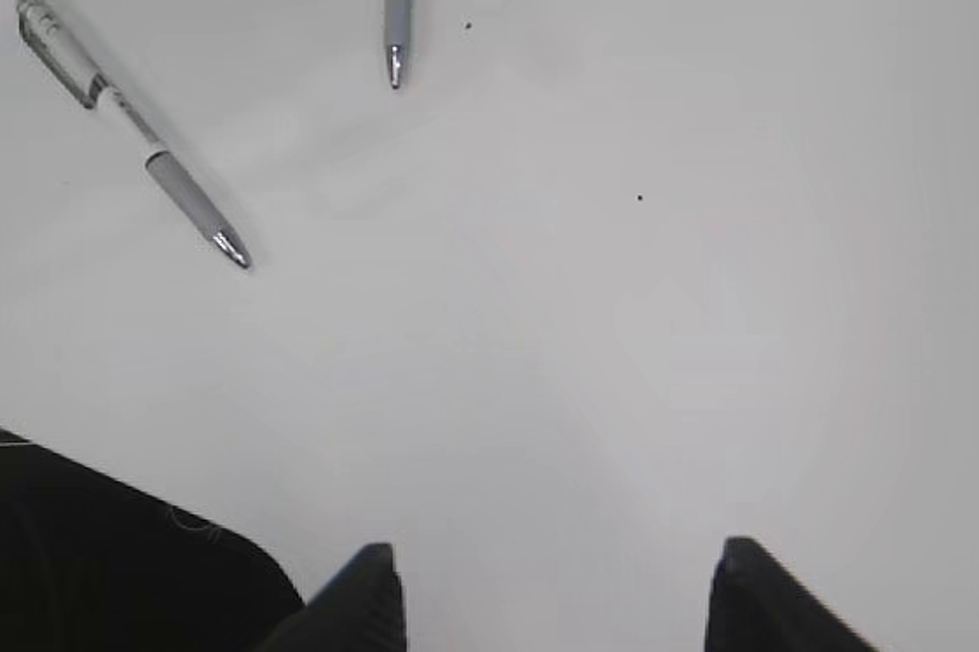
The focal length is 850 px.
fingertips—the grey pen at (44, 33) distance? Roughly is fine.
353 mm
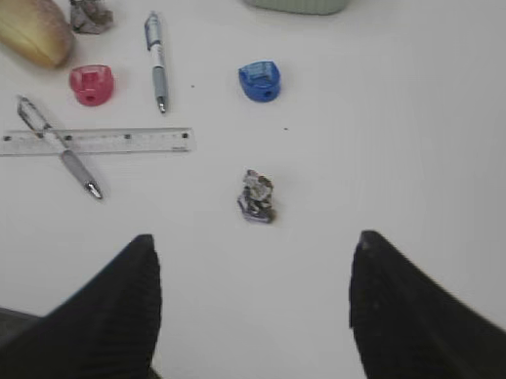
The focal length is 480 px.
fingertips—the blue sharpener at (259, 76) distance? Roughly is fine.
335 mm
